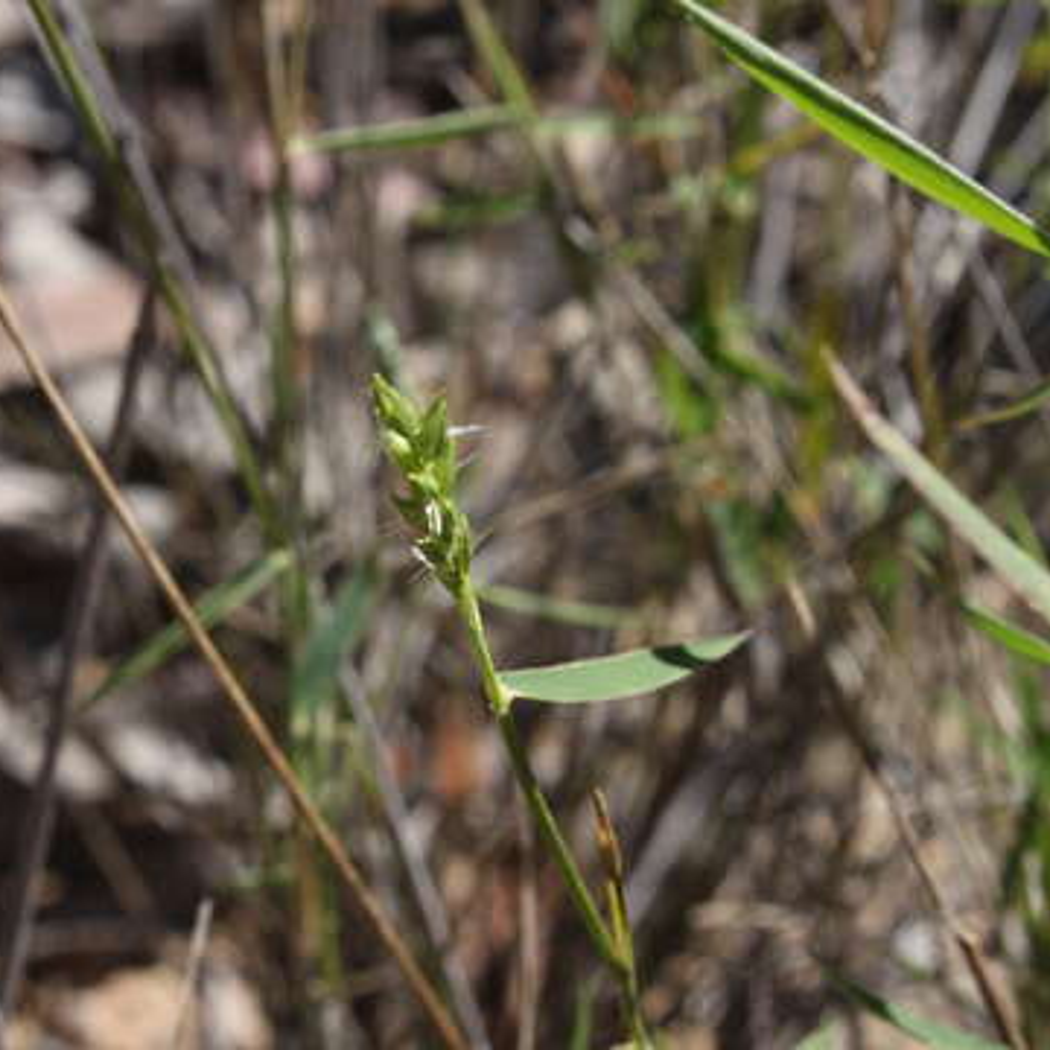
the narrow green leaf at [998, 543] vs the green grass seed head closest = green grass seed head
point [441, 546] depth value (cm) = 21.1
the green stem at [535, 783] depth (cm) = 22.6
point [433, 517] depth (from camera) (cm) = 21.1
